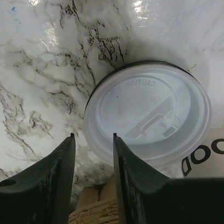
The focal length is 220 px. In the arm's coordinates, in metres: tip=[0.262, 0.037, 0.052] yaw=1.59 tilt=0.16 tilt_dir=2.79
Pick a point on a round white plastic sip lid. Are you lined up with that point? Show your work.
Round white plastic sip lid: pixel (150, 111)
Where the gripper would land: (93, 124)
Gap right in the picture ≈ 0.045 m
Gap up in the picture ≈ 0.005 m
Picture right, in the arm's axes = (cos(yaw), sin(yaw)) = (cos(1.59), sin(1.59)) = (-0.019, 1.000)
Picture up, in the arm's axes = (-sin(yaw), cos(yaw)) = (-1.000, -0.019)
Move = gap right · picture right + gap up · picture up = 0.045 · (-0.019, 1.000) + 0.005 · (-1.000, -0.019) = (-0.006, 0.045) m
New position = tip + move = (0.262, 0.037) + (-0.006, 0.045) = (0.256, 0.082) m
Distance to move = √((-0.006)² + 0.045²) = 0.045 m
Lined up (within 0.02 m)? 0.045 ≥ 0.02, so no
